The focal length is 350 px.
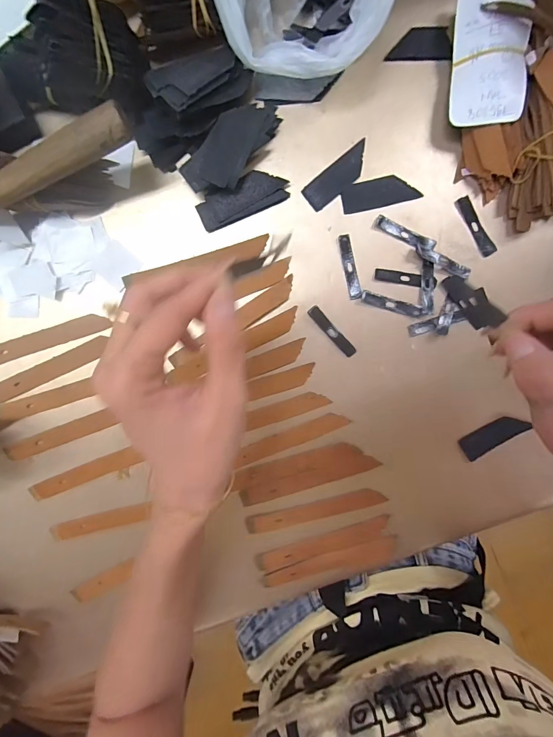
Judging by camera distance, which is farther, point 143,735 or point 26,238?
point 26,238

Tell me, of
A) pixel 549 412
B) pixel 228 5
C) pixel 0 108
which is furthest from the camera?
pixel 0 108

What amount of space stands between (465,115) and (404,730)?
1.344 ft

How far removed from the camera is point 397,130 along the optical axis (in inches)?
11.18

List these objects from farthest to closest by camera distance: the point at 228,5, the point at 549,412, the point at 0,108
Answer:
1. the point at 0,108
2. the point at 228,5
3. the point at 549,412

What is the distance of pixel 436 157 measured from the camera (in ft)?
0.939

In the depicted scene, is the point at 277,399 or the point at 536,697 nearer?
the point at 536,697

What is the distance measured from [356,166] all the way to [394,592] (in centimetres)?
39.7

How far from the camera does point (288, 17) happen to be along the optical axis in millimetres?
263

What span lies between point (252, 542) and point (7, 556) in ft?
0.757

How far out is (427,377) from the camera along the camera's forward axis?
1.013 ft

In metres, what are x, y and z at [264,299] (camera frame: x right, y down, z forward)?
(-0.010, -0.059, 0.293)

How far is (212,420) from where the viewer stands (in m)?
0.165

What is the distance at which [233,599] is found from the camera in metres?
0.333

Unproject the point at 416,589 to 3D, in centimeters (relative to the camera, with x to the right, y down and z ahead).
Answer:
(13.9, 21.9, 34.7)

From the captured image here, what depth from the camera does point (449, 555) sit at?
14.97 inches

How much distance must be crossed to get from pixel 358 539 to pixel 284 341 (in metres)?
0.195

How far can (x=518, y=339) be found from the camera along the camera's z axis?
0.621 ft

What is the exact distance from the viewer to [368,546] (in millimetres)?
322

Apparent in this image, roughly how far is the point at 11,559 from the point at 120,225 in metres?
0.325

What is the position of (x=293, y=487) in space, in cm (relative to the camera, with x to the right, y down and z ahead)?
(1.6, 10.8, 31.3)

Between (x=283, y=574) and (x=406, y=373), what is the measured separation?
0.707ft
